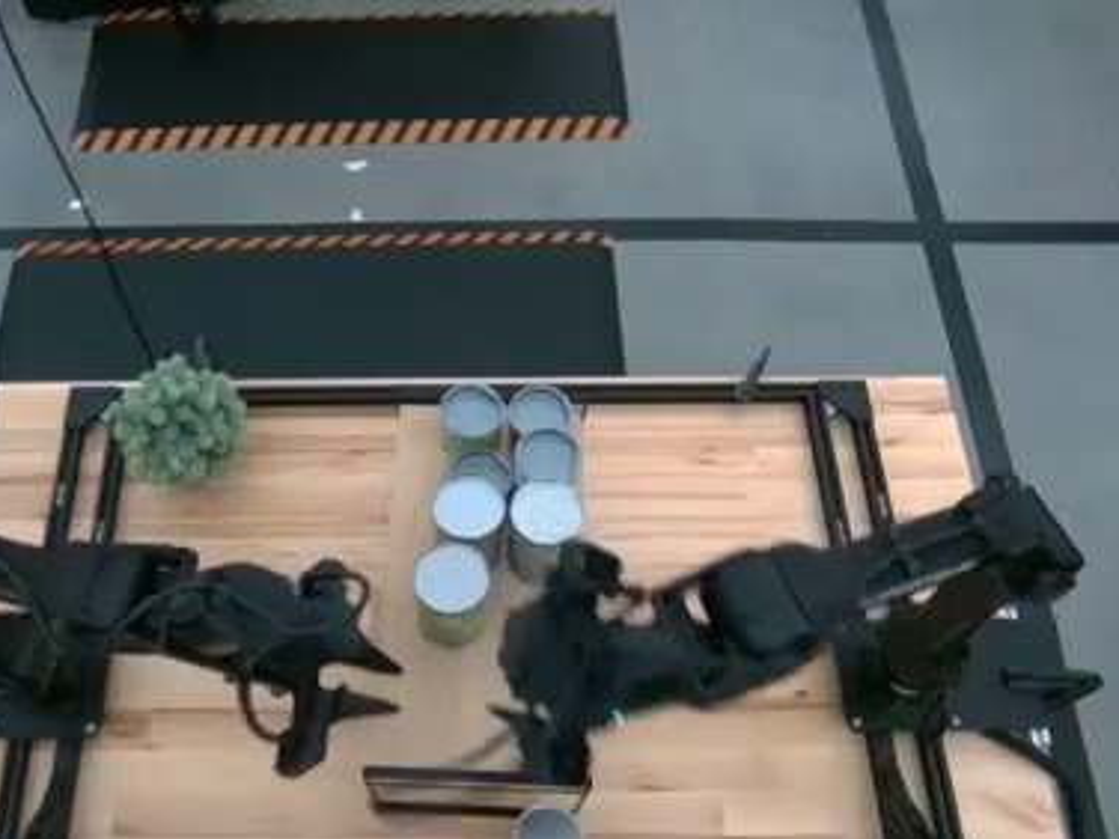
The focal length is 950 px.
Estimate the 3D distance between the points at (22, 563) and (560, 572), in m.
0.39
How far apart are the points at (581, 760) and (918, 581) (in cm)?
25.5
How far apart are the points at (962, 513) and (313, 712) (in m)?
0.47
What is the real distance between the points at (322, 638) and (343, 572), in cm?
11.1
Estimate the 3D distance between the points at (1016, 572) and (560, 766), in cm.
33.4
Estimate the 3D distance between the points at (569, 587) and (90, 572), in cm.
35.1
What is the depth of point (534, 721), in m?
0.70
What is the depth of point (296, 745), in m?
0.71
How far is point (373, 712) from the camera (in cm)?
79.3
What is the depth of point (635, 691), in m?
0.56
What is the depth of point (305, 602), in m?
0.74
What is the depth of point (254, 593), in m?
0.66
